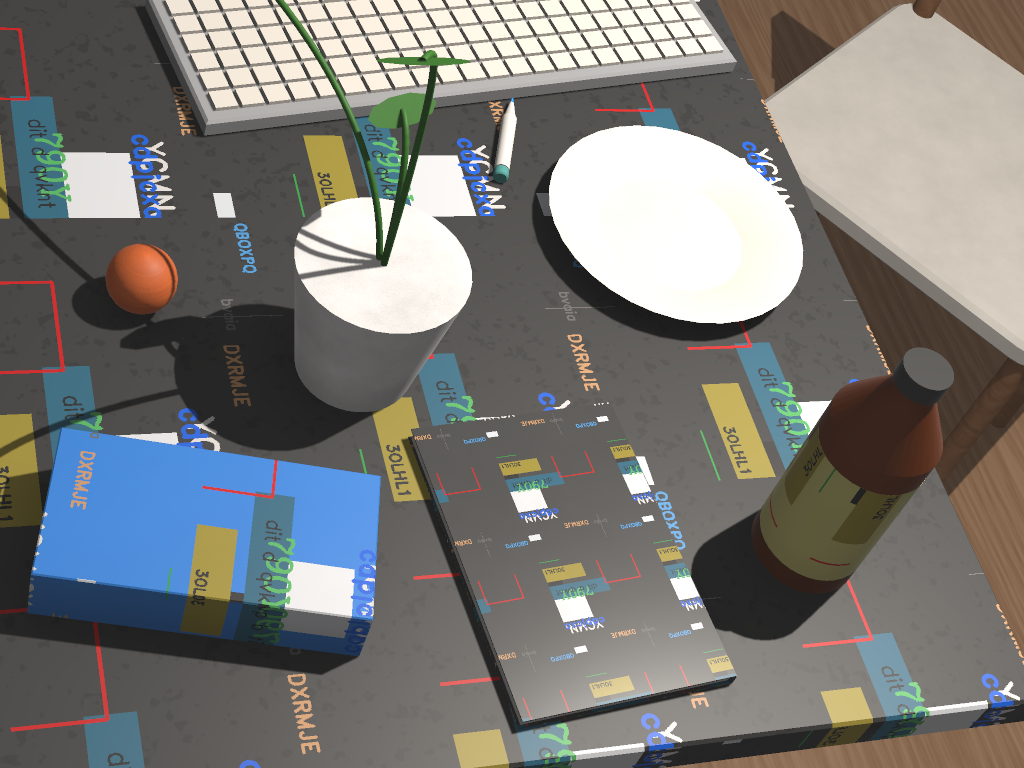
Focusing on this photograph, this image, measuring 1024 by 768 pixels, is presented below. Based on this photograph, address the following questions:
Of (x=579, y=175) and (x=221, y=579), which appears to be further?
(x=579, y=175)

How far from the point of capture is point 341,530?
3.127 feet

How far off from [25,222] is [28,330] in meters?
0.09

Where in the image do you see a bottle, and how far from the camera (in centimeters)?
(853, 474), 97.8 centimeters

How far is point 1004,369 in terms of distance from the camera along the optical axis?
187.8cm

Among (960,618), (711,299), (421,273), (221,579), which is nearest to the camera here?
(221,579)

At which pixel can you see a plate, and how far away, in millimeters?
(676, 224), 1231 millimeters

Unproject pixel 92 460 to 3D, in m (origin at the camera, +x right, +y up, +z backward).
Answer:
(-0.227, -0.041, -0.939)

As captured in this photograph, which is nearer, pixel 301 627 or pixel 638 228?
pixel 301 627

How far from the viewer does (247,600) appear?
0.91m

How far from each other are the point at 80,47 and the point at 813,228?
53.7cm

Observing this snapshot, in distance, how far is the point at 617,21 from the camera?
1.34m

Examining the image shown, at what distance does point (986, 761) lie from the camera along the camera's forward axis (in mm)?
2059

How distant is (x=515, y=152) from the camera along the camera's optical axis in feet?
4.07

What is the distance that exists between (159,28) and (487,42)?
0.783ft

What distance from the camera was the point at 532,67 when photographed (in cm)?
127.9

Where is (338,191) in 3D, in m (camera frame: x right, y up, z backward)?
(-0.117, 0.130, -1.170)

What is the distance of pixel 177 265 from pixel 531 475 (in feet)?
0.86

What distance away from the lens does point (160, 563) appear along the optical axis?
911 millimetres
